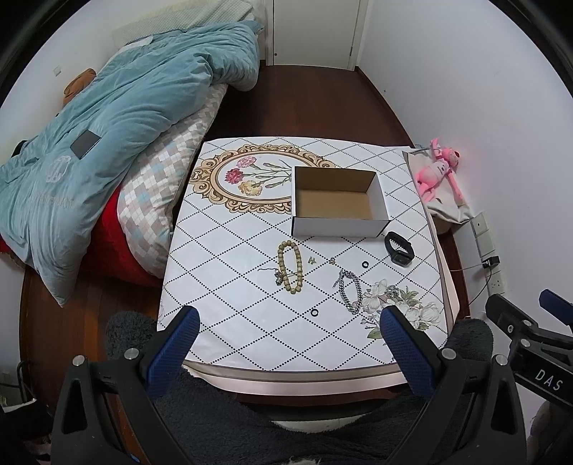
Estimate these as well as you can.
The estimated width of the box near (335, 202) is 18.9 centimetres.
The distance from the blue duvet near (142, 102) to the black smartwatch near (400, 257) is 69.6 centimetres.
